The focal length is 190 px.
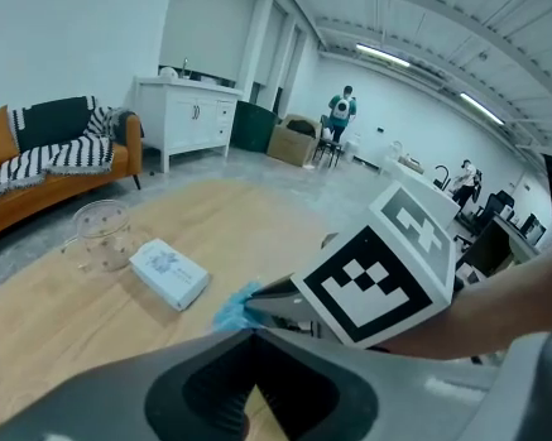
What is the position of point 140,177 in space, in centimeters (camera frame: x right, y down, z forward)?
(-112.5, -38.5, 136.1)

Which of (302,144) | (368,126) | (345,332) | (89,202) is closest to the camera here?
(345,332)

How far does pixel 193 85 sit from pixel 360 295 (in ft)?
6.106

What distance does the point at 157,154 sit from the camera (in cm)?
184.5

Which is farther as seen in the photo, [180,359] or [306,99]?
[306,99]

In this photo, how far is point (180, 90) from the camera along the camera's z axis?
4.153 ft

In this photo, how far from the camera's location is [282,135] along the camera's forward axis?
262.3cm

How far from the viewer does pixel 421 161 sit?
453.0 cm

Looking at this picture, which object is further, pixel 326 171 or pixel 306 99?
pixel 306 99

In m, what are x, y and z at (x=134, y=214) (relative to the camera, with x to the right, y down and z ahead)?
(-0.322, -0.019, 0.368)

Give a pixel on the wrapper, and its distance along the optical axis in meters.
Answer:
(234, 306), 0.207 meters

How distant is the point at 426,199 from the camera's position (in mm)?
1752

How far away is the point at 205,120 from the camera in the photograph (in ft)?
5.567

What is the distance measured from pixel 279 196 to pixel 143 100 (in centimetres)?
161.9

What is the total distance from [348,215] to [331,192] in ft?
1.559

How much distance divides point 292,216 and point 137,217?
410 mm

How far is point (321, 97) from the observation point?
15.752 ft

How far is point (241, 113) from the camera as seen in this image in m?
2.433
